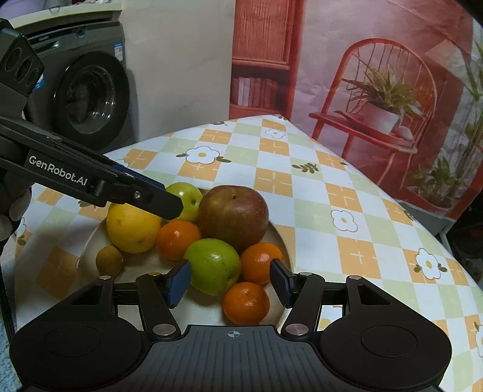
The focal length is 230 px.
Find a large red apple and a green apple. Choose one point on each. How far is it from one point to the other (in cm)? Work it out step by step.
Large red apple: pixel (233, 215), depth ≈ 18.6 cm
Green apple: pixel (213, 265), depth ≈ 16.6 cm
Gap across the image ≈ 4.1 cm
Depth gap = 18.6 - 16.6 = 2.0 cm
Straight-line distance = √(gap across the image² + depth gap²) = √(4.1² + 2.0²) = 4.6 cm
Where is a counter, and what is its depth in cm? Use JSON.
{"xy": [332, 193], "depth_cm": 31.4}
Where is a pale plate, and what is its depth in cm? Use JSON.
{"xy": [90, 241], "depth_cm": 19.0}
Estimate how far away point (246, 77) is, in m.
0.631
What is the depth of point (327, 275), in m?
0.213
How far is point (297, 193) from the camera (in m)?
0.306
